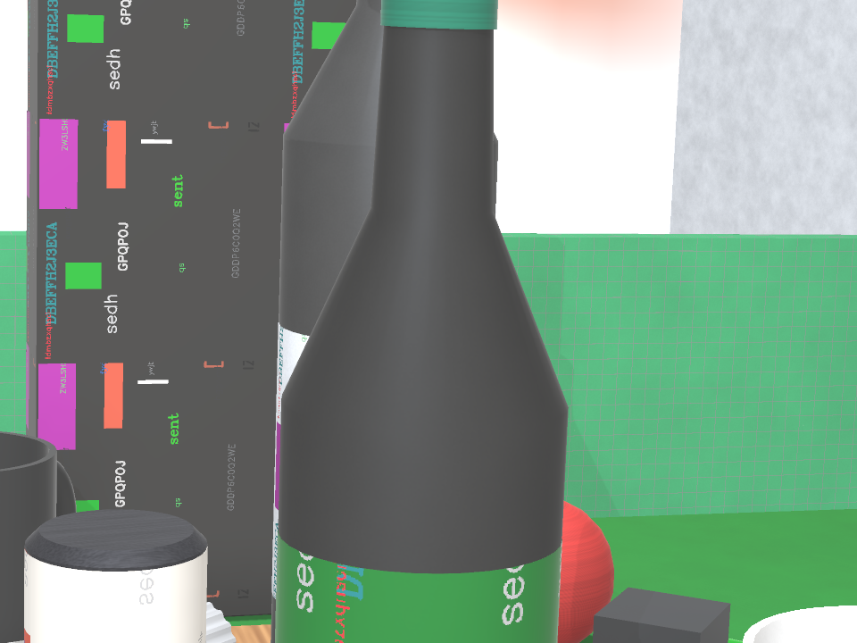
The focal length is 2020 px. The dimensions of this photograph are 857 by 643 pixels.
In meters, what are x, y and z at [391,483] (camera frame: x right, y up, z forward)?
(-0.009, -0.040, 0.500)

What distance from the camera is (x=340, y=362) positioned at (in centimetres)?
50.9

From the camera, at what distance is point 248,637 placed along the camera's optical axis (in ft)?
3.003

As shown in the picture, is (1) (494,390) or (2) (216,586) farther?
(2) (216,586)

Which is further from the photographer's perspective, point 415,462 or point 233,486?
point 233,486

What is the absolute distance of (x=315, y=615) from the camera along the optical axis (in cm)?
51.5

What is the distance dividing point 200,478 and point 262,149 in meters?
0.154

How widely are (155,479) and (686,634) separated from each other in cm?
26.2

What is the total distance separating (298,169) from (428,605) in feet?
1.075

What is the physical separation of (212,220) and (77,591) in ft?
1.194

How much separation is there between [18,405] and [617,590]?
0.400 m

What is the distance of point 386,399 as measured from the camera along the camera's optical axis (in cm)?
50.0

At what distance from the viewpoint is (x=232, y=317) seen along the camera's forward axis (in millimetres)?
921

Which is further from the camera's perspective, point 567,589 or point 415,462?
point 567,589

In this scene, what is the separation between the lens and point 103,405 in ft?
2.992

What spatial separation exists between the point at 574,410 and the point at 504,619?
78.7 cm

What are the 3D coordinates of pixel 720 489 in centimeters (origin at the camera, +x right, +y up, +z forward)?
(19.3, -11.1, 133.1)

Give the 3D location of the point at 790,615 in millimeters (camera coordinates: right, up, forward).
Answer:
(108, -88, 602)

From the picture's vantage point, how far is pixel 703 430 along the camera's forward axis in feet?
4.334

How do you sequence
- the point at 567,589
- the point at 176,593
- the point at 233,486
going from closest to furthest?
the point at 176,593 < the point at 567,589 < the point at 233,486

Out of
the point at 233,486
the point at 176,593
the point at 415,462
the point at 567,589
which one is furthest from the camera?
the point at 233,486

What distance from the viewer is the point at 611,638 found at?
0.820 m

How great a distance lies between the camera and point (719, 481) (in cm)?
133.0
